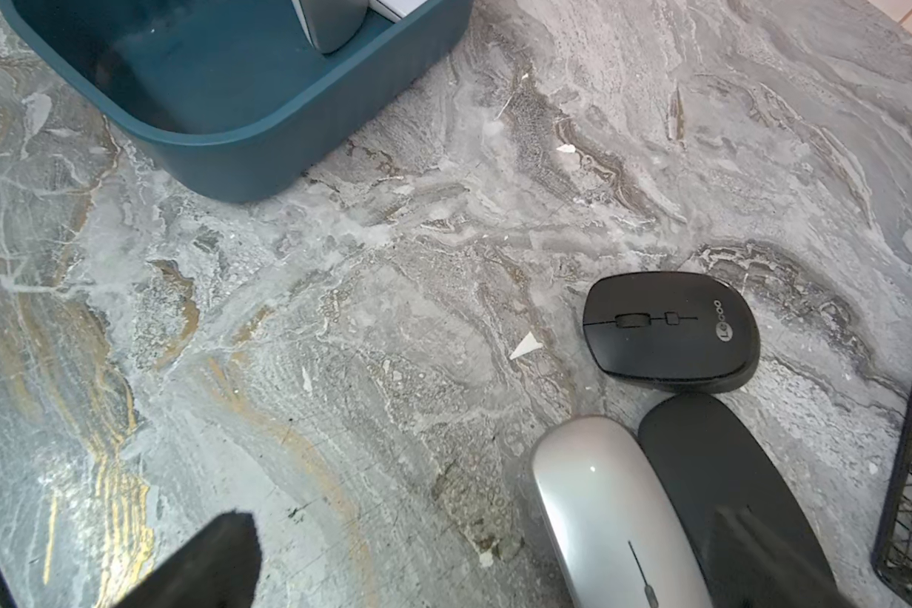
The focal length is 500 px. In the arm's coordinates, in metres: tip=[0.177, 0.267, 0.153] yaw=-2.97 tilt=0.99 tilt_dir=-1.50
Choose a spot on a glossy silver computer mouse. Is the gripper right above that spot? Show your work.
Glossy silver computer mouse: pixel (621, 543)
Where the gripper would land: (440, 550)
Error right in the picture ≈ 0.075 m
Error up in the picture ≈ 0.003 m
Picture right, in the arm's axes = (cos(yaw), sin(yaw)) = (cos(-2.97), sin(-2.97)) = (-0.985, -0.171)
Picture up, in the arm's axes = (-sin(yaw), cos(yaw)) = (0.171, -0.985)
Move = error right · picture right + error up · picture up = 0.075 · (-0.985, -0.171) + 0.003 · (0.171, -0.985) = (-0.073, -0.016) m
Target = tip + move = (0.177, 0.267) + (-0.073, -0.016) = (0.104, 0.251) m
Length of the move = √((-0.073)² + (-0.016)²) = 0.075 m
Lined up (within 0.02 m)? 0.075 ≥ 0.02, so no
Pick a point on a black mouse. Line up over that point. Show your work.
Black mouse: pixel (671, 326)
Where the gripper would land: (440, 550)
Error right in the picture ≈ 0.110 m
Error up in the picture ≈ 0.094 m
Picture right, in the arm's axes = (cos(yaw), sin(yaw)) = (cos(-2.97), sin(-2.97)) = (-0.985, -0.171)
Picture up, in the arm's axes = (-sin(yaw), cos(yaw)) = (0.171, -0.985)
Move = error right · picture right + error up · picture up = 0.110 · (-0.985, -0.171) + 0.094 · (0.171, -0.985) = (-0.092, -0.111) m
Target = tip + move = (0.177, 0.267) + (-0.092, -0.111) = (0.085, 0.156) m
Length of the move = √((-0.092)² + (-0.111)²) = 0.144 m
Lined up to begin with (within 0.02 m)? 0.144 ≥ 0.02, so no
